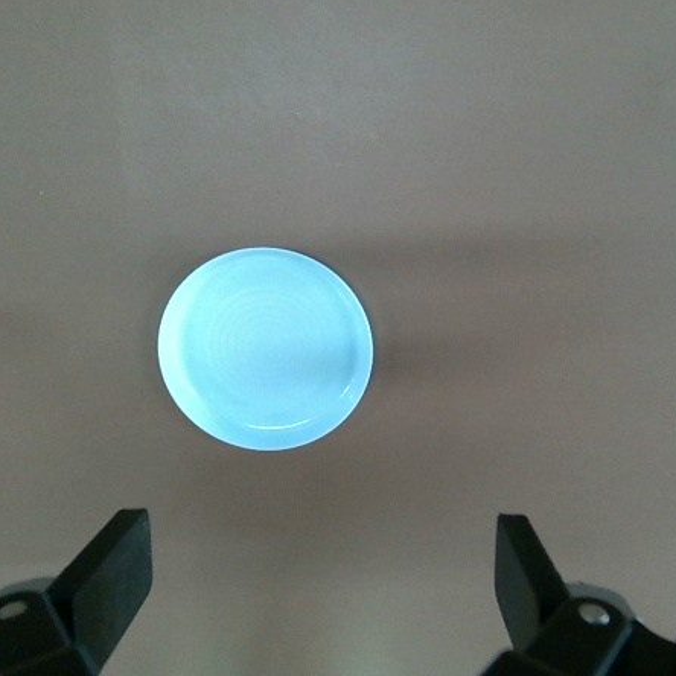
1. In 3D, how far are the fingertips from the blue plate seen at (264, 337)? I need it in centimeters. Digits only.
36.9
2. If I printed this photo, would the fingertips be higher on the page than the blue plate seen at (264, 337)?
no
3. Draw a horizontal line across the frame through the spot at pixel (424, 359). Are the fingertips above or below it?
below
